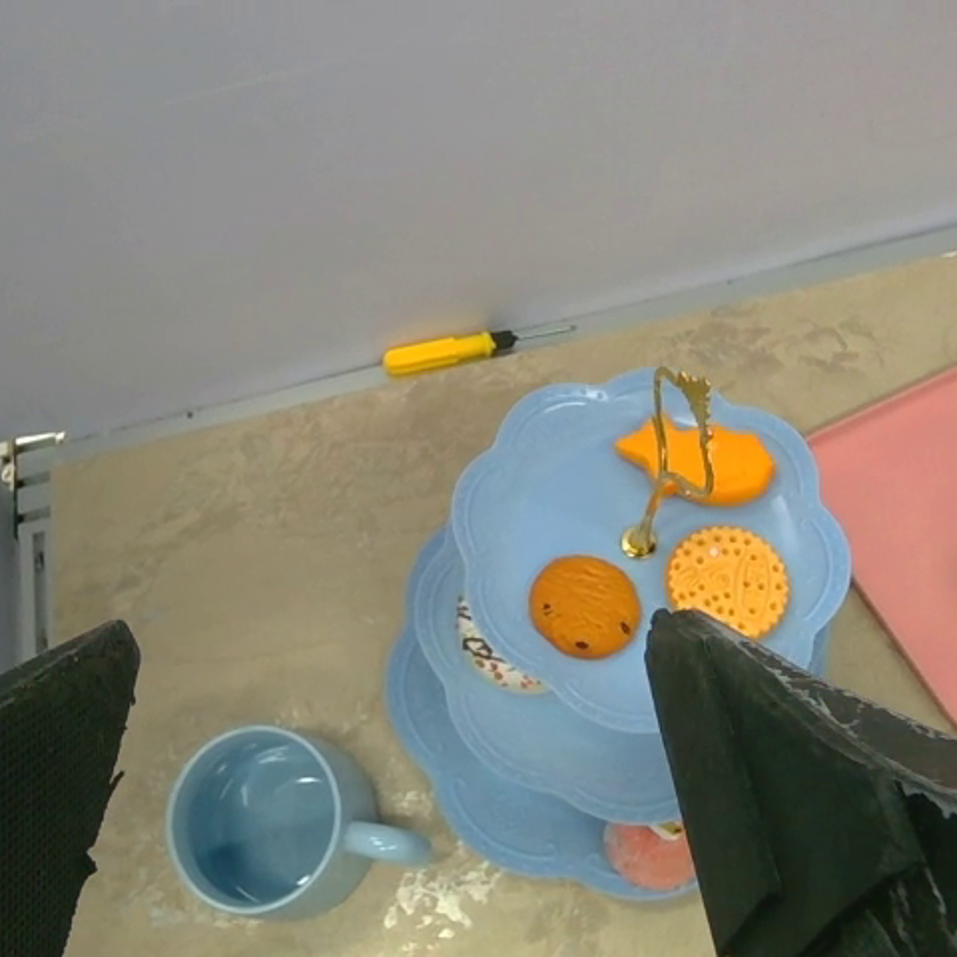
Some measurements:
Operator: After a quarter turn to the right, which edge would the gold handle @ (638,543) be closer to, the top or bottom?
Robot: Bottom.
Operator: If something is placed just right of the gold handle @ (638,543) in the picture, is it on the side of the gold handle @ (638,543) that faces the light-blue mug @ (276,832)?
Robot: No.
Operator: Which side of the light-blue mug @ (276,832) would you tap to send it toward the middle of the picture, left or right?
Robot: Left.
